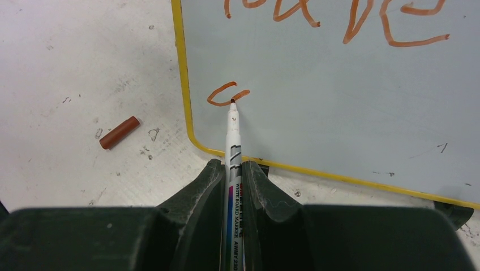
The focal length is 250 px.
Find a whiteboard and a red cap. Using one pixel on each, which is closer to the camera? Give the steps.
Whiteboard: pixel (340, 101), depth ≈ 16.2 cm
Red cap: pixel (119, 132), depth ≈ 25.0 cm
Depths: 16.2 < 25.0
Answer: whiteboard
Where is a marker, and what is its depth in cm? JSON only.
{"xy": [232, 135], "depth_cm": 15.5}
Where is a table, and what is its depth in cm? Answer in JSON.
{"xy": [68, 68], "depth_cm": 29.1}
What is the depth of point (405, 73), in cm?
13.9
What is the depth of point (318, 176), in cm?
23.1
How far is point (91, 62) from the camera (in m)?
0.292
